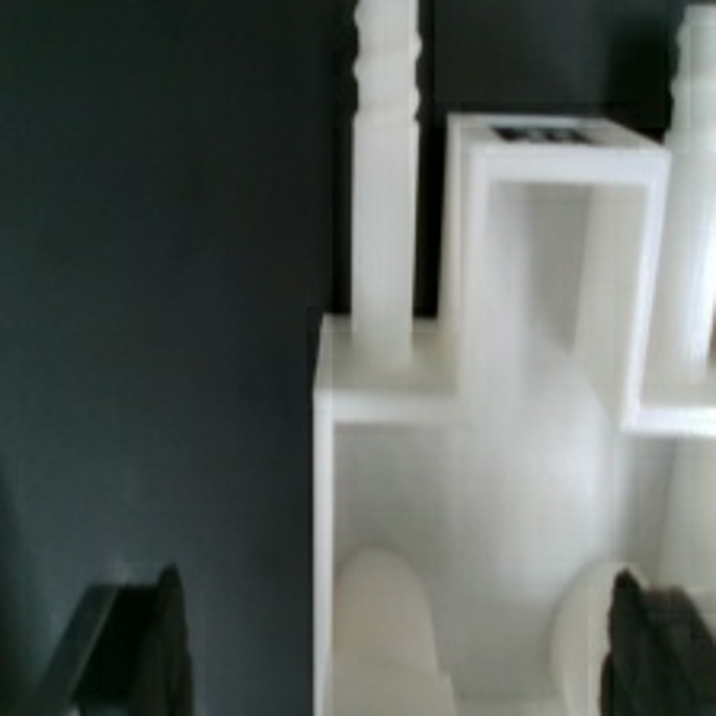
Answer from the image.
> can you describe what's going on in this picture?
a white, hollow plastic-looking part with upright posts sits against a dark surface, filling much of the right side. two dark gripper fingers show at the bottom corners, and the left side is mostly empty.
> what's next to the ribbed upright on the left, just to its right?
a white, open box-like frame is just to the right of it.
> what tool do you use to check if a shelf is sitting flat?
a spirit level
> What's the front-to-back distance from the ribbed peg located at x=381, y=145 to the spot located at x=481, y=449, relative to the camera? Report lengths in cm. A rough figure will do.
3 cm
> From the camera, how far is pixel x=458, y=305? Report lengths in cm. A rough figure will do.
11 cm
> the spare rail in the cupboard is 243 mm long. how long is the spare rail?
the spare rail is 243 mm long.
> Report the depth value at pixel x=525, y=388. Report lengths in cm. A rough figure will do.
14 cm
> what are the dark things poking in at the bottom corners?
they look like the tips of the gripper's fingers.
